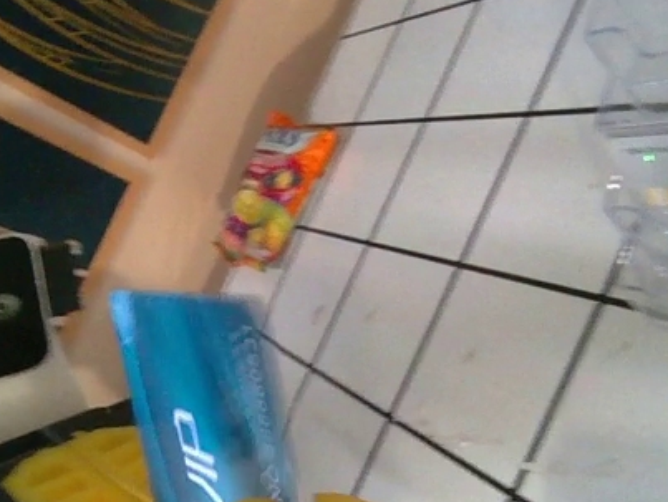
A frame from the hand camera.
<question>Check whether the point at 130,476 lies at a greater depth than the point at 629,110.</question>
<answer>no</answer>
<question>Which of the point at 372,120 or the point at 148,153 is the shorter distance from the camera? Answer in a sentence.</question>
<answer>The point at 372,120 is nearer the lens.</answer>
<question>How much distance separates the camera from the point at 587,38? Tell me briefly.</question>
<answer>395 millimeters.</answer>
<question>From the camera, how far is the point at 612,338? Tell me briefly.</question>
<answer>Close to 301 millimeters.</answer>
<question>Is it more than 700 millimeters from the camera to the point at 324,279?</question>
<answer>no</answer>
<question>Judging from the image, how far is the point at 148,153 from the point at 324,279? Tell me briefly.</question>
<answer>Straight line: 282 millimeters.</answer>
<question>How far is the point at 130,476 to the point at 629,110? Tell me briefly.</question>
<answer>About 309 millimeters.</answer>
